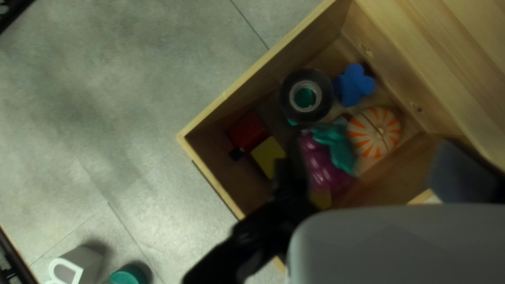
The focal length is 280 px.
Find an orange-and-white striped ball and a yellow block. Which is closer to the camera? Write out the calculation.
Orange-and-white striped ball: at (375, 133), depth ≈ 30.3 cm
Yellow block: at (267, 156), depth ≈ 33.4 cm
Comparison: 30.3 < 33.4
Closer: orange-and-white striped ball
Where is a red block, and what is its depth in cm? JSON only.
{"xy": [247, 130], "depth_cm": 31.6}
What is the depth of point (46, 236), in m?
0.421
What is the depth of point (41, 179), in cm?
41.9
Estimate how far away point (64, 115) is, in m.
0.408
